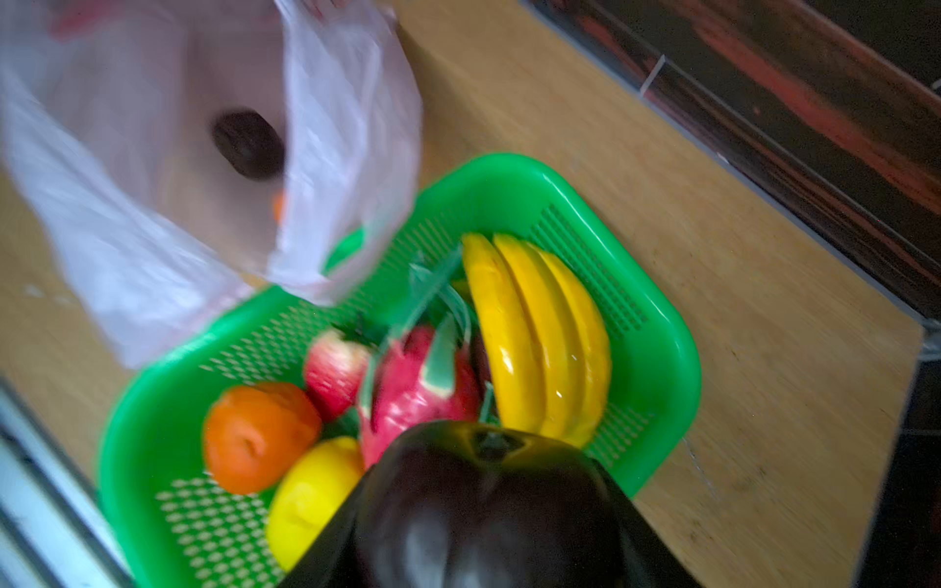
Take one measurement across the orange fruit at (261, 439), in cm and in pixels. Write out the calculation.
Real size: about 6.8 cm
Edges: (219, 398), (290, 466)
Size in the image = sqrt((290 - 219)^2 + (466 - 398)^2) = 98 px
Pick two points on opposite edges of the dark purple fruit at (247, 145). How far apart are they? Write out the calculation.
Real size: about 5.4 cm
Edges: (229, 162), (270, 125)
Size in the image = sqrt((270 - 229)^2 + (162 - 125)^2) = 55 px
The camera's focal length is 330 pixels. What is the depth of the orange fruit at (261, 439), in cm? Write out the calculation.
Depth = focal length * real size / size in the image = 330 * 6.8 / 98 = 22.9 cm
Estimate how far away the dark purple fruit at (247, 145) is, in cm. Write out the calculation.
Depth = focal length * real size / size in the image = 330 * 5.4 / 55 = 32.4 cm
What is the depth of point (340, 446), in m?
0.26
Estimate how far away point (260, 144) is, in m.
0.33
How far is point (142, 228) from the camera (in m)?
0.15
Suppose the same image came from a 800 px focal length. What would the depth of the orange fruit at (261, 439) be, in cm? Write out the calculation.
Depth = focal length * real size / size in the image = 800 * 6.8 / 98 = 55.5 cm
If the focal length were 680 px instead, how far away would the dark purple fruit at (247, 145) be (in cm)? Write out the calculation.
Depth = focal length * real size / size in the image = 680 * 5.4 / 55 = 66.8 cm
